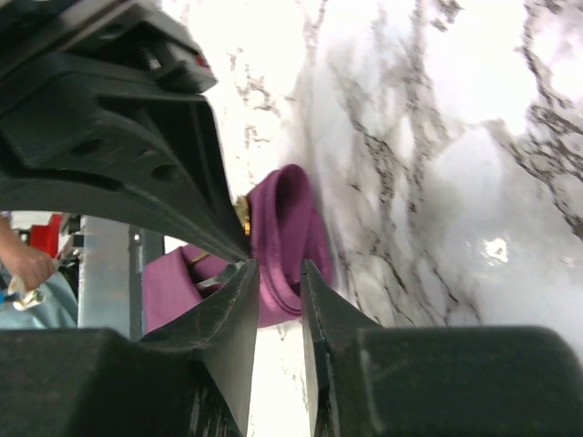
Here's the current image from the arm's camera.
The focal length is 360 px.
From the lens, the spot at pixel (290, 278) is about 18.3 centimetres away.
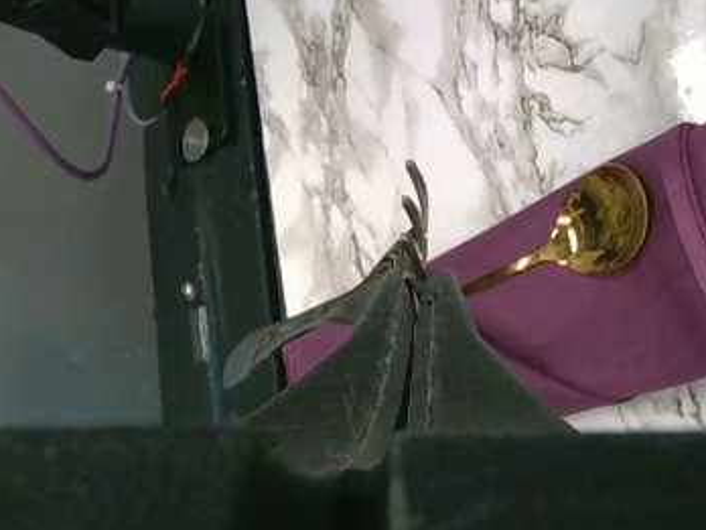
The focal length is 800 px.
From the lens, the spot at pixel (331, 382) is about 9.6 centimetres away.
